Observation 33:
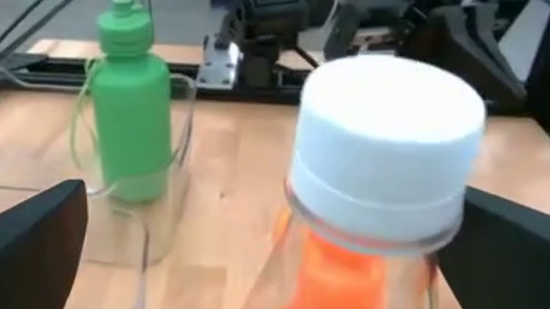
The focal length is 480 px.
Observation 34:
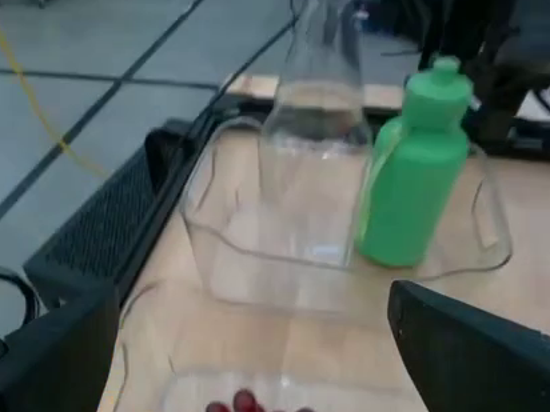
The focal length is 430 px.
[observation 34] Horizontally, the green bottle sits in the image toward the right.
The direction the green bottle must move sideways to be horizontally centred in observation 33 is right.
